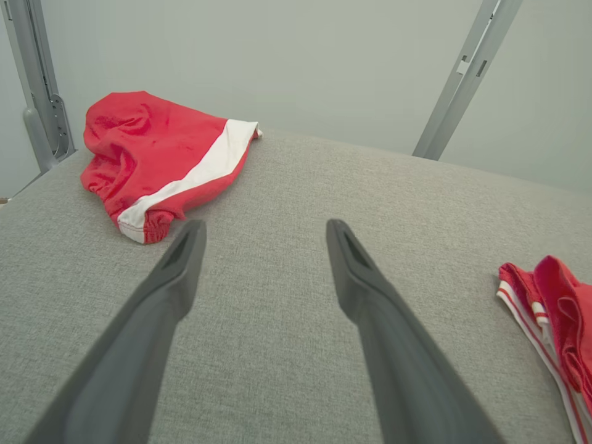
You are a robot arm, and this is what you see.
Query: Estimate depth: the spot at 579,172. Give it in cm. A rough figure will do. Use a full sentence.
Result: In this image, the depth of the spot at 579,172 is roughly 85 cm.
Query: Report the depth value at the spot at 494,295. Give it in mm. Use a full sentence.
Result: From the lens, the spot at 494,295 is about 276 mm away.
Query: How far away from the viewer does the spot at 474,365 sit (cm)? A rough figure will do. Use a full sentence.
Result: Seen from the camera, the spot at 474,365 lies at a depth of 23 cm.
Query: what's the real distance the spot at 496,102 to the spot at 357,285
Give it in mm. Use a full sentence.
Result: In the real scene, the spot at 496,102 and the spot at 357,285 are separated by 861 mm, point to point.
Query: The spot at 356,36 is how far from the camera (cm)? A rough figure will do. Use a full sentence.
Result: The distance from the camera to the spot at 356,36 is 66 cm.
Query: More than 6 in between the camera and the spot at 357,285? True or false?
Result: False.
